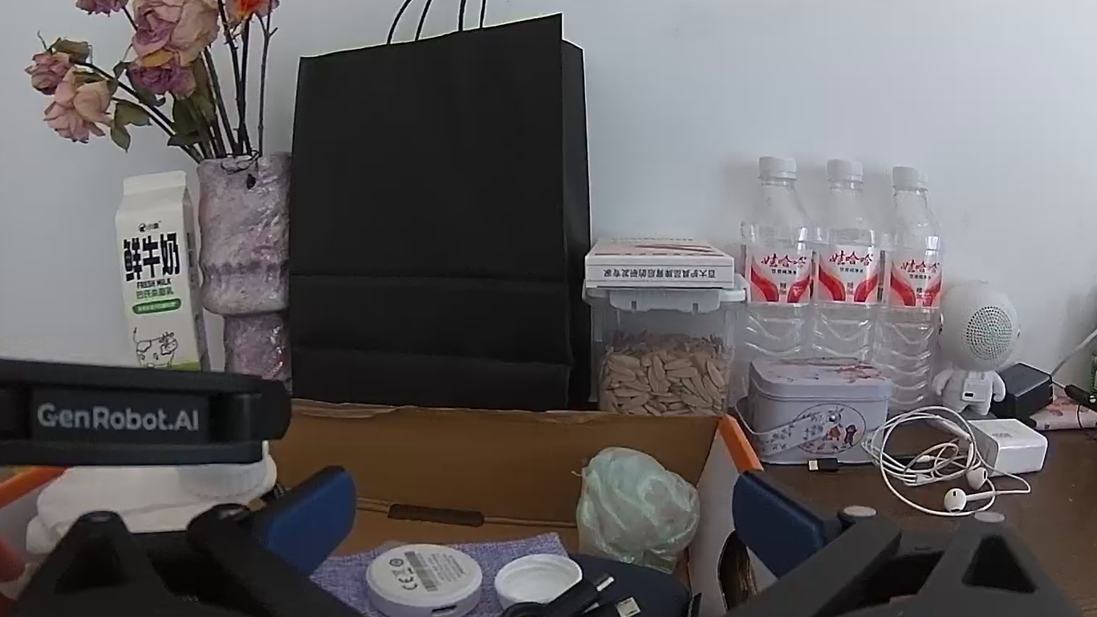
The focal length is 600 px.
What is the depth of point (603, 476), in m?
0.28
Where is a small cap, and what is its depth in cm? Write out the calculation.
Pixel: (538, 580)
Opposite edges: (493, 585), (581, 572)
Apparent size = sqrt((581 - 493)**2 + (585 - 572)**2) = 89 px
Real size ~ 3.0 cm
Distance from the camera = focal length * real size / apparent size = 600 * 3.0 / 89 = 20.2 cm
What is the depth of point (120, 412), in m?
0.10
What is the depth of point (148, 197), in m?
0.47
